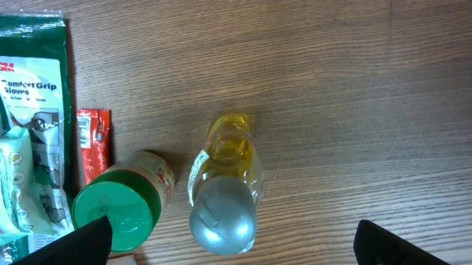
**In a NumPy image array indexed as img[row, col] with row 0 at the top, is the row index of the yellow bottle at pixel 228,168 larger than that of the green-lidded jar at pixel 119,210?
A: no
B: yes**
A: no

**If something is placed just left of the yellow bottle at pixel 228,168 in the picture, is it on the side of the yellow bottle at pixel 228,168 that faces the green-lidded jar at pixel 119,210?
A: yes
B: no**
A: yes

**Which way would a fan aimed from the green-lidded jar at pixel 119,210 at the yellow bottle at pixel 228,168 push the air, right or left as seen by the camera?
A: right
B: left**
A: right

